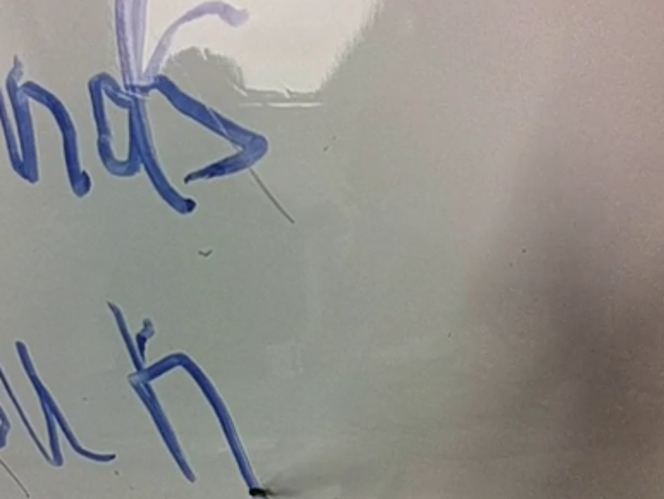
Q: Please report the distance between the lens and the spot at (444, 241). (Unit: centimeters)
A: 10.6
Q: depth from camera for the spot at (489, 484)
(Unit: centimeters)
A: 12.7
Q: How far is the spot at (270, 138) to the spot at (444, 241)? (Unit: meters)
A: 0.036
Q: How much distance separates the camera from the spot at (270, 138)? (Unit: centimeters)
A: 10.5
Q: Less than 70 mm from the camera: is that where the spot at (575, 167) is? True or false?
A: false
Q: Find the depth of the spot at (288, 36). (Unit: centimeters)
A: 9.6
